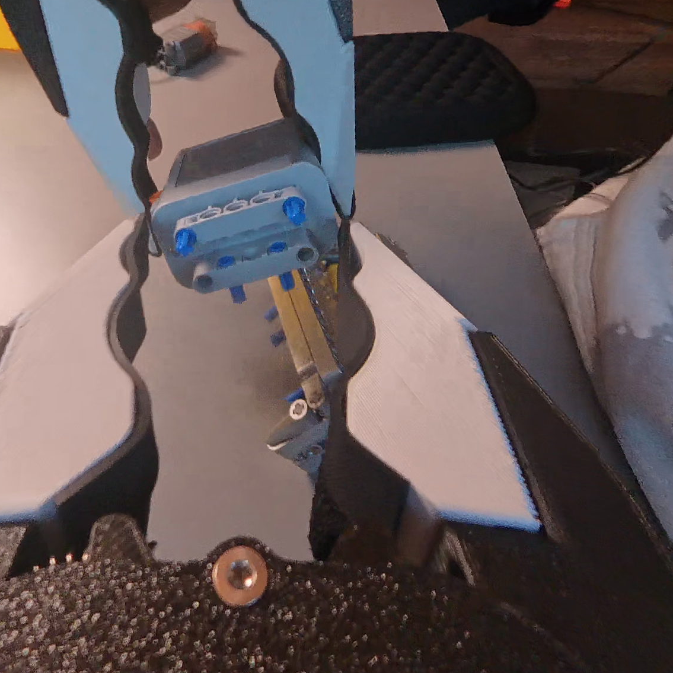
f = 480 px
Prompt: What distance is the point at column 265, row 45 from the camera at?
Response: 37.7 cm

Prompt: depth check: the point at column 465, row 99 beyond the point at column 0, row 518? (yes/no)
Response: Yes

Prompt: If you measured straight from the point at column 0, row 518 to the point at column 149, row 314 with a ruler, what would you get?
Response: 17.9 cm

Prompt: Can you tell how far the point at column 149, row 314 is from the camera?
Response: 22.6 cm

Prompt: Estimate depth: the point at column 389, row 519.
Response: 7.5 cm

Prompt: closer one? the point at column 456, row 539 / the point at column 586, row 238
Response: The point at column 456, row 539

